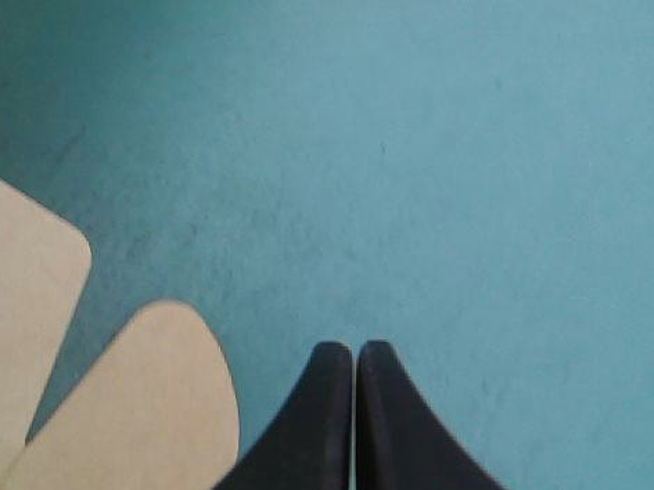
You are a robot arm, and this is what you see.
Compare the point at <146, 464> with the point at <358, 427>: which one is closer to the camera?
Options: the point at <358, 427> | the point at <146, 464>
the point at <358, 427>
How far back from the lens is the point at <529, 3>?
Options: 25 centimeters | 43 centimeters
43 centimeters
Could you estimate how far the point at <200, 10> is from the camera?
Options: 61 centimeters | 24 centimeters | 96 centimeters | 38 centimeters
38 centimeters
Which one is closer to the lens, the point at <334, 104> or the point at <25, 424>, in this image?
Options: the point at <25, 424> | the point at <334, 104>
the point at <25, 424>
